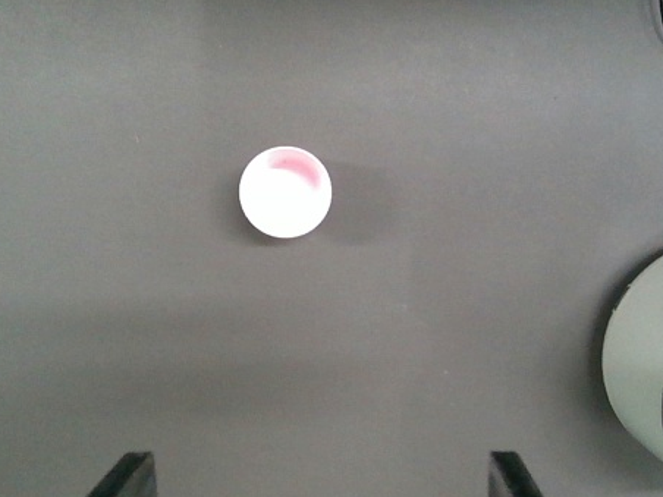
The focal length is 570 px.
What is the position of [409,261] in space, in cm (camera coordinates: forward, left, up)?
(57.4, -8.0, -1.4)

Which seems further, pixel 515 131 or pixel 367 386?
pixel 367 386

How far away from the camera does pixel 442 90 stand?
21.57 inches

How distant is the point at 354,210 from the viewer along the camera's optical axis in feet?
1.856

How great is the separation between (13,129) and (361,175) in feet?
1.094

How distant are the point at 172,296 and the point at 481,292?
0.315 meters

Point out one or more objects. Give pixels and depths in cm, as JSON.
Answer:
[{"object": "cup", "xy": [285, 194], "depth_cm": 55.1}]

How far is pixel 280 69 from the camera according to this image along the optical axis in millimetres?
544

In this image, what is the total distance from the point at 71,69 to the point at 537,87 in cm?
44.2

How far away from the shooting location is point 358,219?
56.7cm

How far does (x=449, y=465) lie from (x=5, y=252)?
51.1 centimetres

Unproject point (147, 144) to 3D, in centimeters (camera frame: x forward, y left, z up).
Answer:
(55.3, 17.6, 9.9)

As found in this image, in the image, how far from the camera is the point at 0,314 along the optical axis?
0.576 meters

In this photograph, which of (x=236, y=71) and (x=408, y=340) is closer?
(x=236, y=71)

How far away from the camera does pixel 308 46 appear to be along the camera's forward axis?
540 millimetres

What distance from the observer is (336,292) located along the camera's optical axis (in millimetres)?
578

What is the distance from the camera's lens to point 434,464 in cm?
61.0
